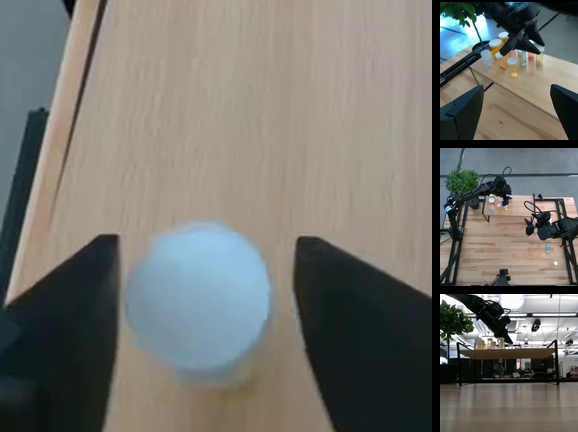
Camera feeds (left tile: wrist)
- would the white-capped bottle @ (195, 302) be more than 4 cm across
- no
